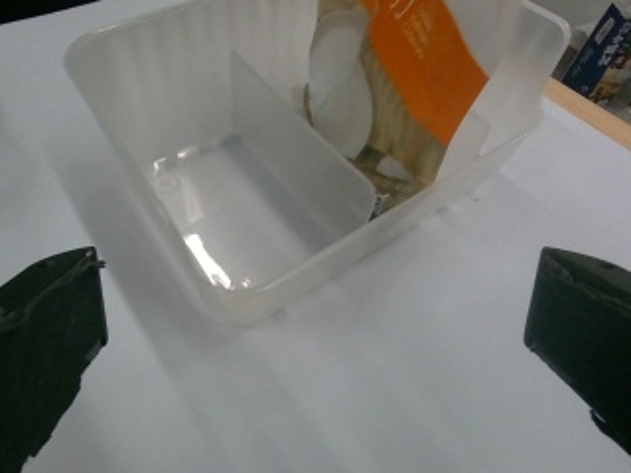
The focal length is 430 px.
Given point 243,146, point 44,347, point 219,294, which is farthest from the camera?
point 243,146

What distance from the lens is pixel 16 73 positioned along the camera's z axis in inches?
12.24

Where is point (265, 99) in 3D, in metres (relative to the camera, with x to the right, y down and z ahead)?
(-0.028, -0.076, 0.236)

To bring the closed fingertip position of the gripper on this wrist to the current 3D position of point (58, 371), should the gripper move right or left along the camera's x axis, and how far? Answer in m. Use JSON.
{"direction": "left", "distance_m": 0.041}

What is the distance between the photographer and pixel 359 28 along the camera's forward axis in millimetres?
214

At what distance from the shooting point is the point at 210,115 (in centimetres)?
26.9

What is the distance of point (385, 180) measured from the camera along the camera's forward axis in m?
0.233

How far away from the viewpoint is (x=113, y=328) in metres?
0.208

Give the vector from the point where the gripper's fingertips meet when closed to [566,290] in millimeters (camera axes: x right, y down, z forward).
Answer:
(46, 3, -33)

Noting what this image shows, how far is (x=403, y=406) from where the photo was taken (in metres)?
0.204

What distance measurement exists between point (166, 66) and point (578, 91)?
1519 millimetres

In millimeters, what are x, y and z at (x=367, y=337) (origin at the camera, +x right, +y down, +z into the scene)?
(26, 52, 221)

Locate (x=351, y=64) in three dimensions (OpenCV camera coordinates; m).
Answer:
(0.018, -0.086, 0.216)

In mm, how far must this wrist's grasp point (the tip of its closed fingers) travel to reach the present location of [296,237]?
138

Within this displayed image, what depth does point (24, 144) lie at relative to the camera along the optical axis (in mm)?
272

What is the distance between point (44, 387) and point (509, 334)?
0.223 m

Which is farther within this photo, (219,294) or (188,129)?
(188,129)

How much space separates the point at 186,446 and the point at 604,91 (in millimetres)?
1615

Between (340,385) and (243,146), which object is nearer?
(340,385)

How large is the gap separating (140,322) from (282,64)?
0.184 m

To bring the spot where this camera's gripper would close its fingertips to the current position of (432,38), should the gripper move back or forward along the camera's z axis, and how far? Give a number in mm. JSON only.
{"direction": "forward", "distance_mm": 54}

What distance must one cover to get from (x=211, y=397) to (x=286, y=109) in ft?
0.481

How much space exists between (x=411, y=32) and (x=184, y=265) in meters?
0.147

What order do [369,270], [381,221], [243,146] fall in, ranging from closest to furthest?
1. [381,221]
2. [369,270]
3. [243,146]

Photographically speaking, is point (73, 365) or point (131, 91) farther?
point (131, 91)

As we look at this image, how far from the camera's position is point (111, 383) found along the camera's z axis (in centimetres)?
19.3

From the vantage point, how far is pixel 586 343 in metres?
0.077
